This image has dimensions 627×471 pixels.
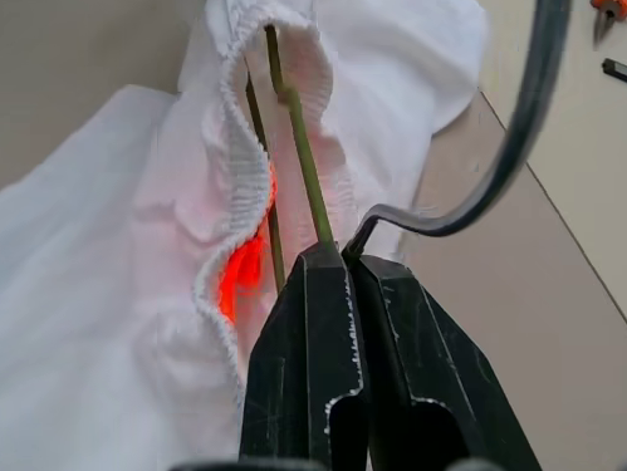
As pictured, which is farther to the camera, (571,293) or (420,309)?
(571,293)

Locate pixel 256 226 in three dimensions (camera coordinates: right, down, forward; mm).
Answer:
(-14, -2, 122)

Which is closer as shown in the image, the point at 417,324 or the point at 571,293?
the point at 417,324

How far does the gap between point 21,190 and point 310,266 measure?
8.07 inches

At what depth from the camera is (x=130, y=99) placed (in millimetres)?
273

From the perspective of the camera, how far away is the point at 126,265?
8.91 inches

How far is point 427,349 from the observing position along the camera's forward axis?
0.07 metres

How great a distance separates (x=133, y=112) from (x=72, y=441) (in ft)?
0.55

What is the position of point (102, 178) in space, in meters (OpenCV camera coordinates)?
(-0.103, -0.028, 0.243)

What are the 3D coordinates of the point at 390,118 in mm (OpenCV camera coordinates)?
(50, -75, 317)

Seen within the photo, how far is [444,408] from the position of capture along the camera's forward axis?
58 mm

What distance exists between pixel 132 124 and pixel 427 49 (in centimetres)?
20.9

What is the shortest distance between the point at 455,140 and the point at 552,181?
7.1 cm

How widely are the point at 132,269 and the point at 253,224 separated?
0.12 meters

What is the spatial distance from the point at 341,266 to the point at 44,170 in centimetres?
21.2

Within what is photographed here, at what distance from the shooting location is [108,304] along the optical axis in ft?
0.71

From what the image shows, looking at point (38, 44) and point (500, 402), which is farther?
point (38, 44)

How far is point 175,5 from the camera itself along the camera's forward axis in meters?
0.32

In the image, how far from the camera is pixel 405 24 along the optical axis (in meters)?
0.34

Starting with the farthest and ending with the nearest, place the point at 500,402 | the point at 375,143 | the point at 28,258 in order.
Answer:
the point at 375,143
the point at 28,258
the point at 500,402

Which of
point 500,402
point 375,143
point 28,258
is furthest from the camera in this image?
point 375,143

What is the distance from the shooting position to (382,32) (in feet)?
1.14

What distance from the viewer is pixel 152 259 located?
22.7cm
